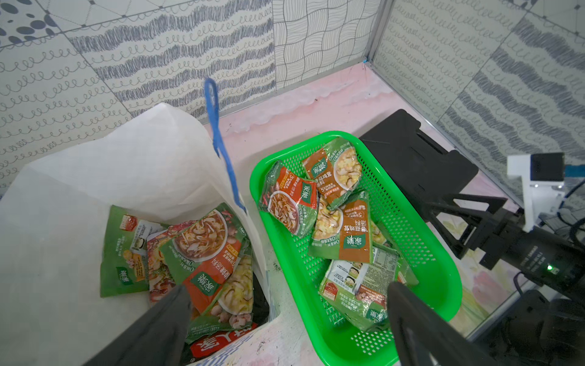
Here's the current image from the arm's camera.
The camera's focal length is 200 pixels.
Taking depth into account, the spot at (234, 306) and the spot at (68, 106) are 53.5 centimeters apart.
The distance from the camera to the spot at (102, 71) is 43.2 centimeters.
Relative to the camera, the spot at (186, 325) sits at a depth of 9.3 centimeters.
Going straight from the spot at (186, 325) to the spot at (389, 175) covers 46.8 centimeters.
Measured from the camera, the spot at (461, 160) is 48.0 centimeters away.
As the crow flies, the spot at (461, 160) to the spot at (102, 71) is 81.8 centimeters.
The spot at (322, 166) has a depth from the camera of 49.2 centimeters.
